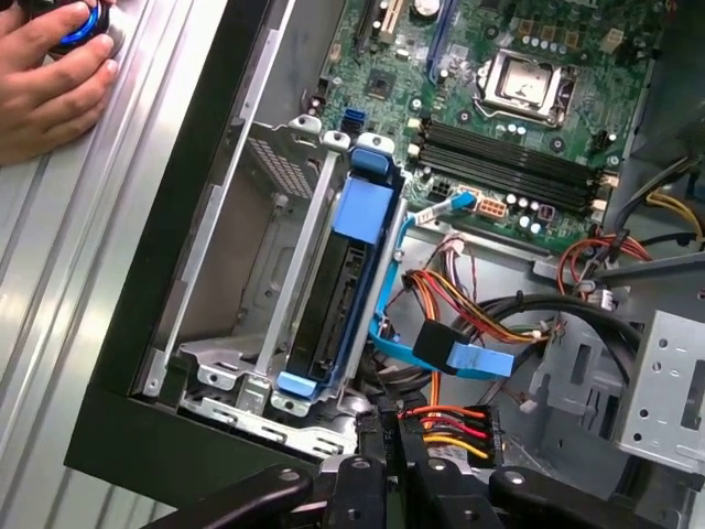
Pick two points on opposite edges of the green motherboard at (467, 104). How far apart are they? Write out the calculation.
Real size ≈ 24.4 cm
Opposite edges: (325, 104), (638, 104)
Size in pixels = 638 - 325 = 313 px
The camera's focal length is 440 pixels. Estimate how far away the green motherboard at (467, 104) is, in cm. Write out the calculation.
Depth = focal length × real size / size in pixels = 440 × 24.4 / 313 = 34.3 cm
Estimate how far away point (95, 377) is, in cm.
17.9
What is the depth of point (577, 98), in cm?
33.7
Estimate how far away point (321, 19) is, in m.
0.31
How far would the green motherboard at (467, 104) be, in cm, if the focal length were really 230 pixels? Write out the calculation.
Depth = focal length × real size / size in pixels = 230 × 24.4 / 313 = 17.9 cm
